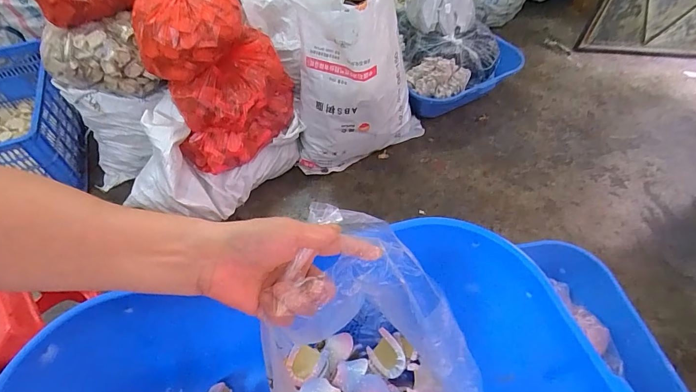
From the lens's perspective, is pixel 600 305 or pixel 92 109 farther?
pixel 92 109

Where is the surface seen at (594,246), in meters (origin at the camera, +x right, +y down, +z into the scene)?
(0.762, 0.156, 1.184)

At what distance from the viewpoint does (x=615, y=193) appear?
1310mm

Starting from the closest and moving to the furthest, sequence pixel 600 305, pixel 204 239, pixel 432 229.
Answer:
pixel 204 239, pixel 432 229, pixel 600 305

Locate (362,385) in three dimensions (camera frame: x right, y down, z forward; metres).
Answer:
(0.016, 0.227, 0.441)

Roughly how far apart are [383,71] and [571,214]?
775mm

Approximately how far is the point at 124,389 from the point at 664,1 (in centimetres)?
240.7

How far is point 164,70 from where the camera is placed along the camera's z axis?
0.971 meters

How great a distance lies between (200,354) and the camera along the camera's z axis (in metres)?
0.489

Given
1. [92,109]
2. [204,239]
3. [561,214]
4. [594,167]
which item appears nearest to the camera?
[204,239]

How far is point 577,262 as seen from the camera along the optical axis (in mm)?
949

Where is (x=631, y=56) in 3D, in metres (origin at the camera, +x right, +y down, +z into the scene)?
(1.417, -0.699, 1.913)

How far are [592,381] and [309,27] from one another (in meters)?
1.035

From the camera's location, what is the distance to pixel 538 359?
0.425m

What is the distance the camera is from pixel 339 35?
1.015 meters

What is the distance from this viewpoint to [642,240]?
121.1 centimetres

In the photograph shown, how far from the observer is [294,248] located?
0.280 meters

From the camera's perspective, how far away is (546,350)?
16.44 inches

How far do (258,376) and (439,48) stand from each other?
4.489ft

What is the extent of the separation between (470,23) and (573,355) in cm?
137.9

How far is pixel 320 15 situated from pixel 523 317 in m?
0.916

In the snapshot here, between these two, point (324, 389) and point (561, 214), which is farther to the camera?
point (561, 214)
